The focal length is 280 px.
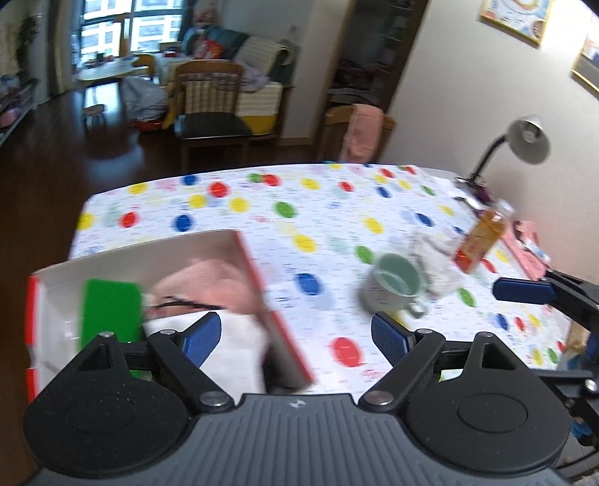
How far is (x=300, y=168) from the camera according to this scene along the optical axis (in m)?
0.680

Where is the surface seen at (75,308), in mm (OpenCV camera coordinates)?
(-297, 79, 284)

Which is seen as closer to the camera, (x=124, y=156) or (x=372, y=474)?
(x=372, y=474)

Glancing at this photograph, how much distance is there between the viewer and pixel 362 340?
39.2 cm

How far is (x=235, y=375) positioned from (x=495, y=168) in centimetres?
113.2

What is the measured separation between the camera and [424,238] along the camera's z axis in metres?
0.590

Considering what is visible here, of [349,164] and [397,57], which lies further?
[397,57]

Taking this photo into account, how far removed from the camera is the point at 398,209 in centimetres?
66.2

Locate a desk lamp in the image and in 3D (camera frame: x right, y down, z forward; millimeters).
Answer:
[524, 140], at (635, -305, 541)

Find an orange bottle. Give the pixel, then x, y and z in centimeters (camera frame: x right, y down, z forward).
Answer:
(479, 239), at (38.5, -2.3, 50.1)

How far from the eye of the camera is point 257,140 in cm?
211.3

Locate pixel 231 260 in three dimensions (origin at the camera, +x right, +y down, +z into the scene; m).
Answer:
(-0.084, 0.014, 0.355)

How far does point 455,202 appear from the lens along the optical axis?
78.2 cm

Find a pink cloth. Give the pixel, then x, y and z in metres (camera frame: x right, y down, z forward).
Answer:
[209,276], at (-0.100, 0.031, 0.312)

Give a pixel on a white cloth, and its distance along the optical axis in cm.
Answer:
(239, 347), 24.6 cm

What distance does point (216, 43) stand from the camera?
2.376m

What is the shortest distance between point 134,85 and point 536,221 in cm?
269.2

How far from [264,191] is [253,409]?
55.4 centimetres

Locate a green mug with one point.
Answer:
[393,284]

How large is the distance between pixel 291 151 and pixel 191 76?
3.479 feet

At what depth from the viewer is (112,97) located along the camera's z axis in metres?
2.531

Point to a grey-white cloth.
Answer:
(434,254)

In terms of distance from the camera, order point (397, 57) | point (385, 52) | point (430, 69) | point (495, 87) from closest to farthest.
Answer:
point (495, 87) → point (430, 69) → point (397, 57) → point (385, 52)
